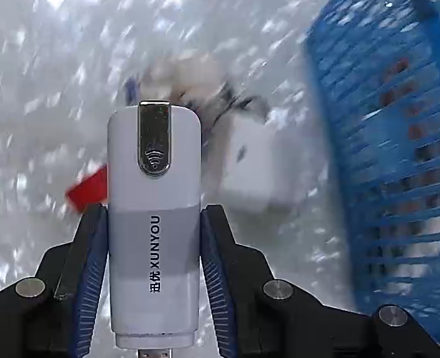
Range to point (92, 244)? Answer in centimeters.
10.0 centimeters.
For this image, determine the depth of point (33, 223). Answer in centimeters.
21.2 centimeters.
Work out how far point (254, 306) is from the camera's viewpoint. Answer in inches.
3.3 inches.
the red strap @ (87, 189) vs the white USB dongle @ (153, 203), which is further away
The red strap.
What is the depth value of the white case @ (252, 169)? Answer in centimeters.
23.1 centimeters.
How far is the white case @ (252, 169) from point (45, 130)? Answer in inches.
5.1 inches.
